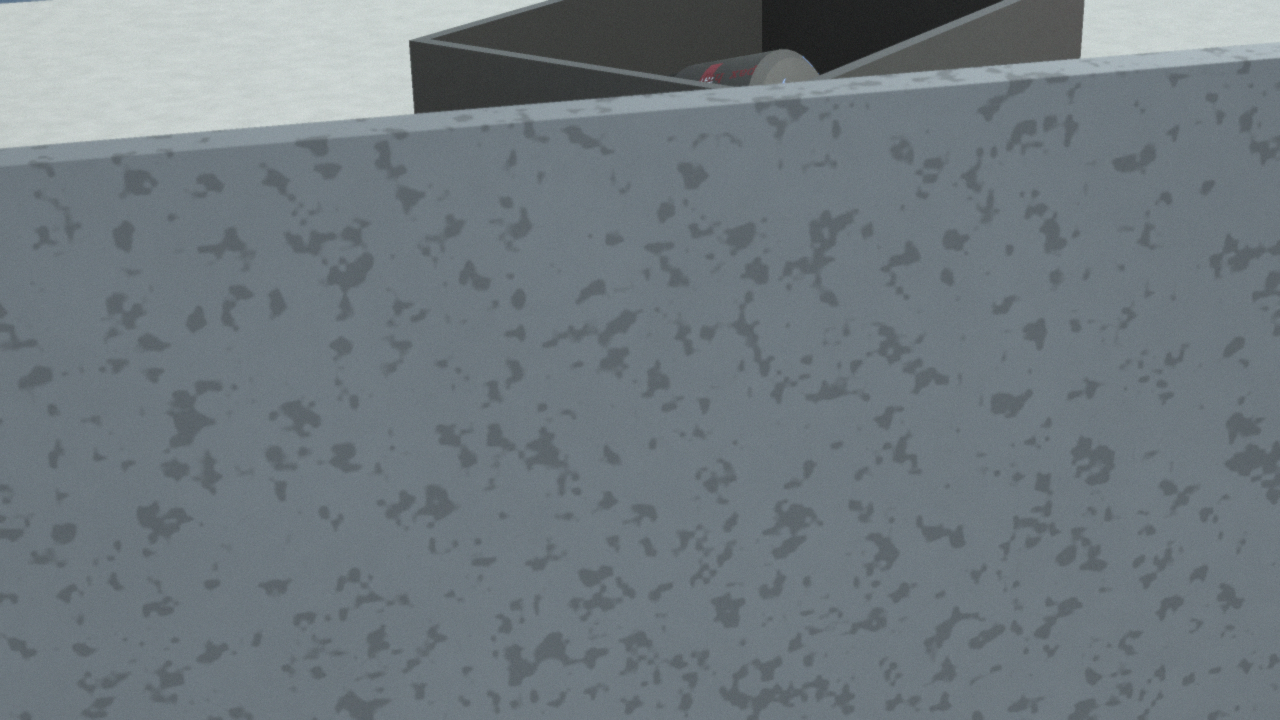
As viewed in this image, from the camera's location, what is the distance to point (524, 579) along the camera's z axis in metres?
0.617

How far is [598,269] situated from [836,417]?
0.335 ft

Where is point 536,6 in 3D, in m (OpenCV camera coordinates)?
(-0.066, -0.225, 1.158)

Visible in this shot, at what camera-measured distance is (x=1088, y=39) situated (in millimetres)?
4569

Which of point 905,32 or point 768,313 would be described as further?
point 905,32

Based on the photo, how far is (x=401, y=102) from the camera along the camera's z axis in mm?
4162

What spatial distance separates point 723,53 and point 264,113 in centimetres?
292.8

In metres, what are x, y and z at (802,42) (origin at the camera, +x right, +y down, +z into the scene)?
(0.121, -0.236, 1.355)

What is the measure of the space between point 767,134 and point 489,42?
1.894ft

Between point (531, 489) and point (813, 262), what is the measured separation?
120 millimetres

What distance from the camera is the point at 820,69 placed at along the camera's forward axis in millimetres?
1353

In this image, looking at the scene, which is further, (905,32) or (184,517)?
(905,32)

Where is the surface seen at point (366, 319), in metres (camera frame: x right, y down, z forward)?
(-0.085, -0.013, 0.569)

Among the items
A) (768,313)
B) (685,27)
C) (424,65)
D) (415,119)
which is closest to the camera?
(415,119)

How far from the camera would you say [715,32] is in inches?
52.08

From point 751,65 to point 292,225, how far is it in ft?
2.106

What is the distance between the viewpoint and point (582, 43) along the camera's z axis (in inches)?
47.22

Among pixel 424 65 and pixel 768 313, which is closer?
pixel 768 313

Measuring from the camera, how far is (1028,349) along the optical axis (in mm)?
628

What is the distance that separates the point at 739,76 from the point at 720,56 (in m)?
0.188

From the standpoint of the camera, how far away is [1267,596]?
694 millimetres

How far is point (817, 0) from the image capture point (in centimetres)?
133.5

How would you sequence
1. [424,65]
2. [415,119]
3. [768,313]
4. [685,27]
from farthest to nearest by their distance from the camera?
[685,27]
[424,65]
[768,313]
[415,119]
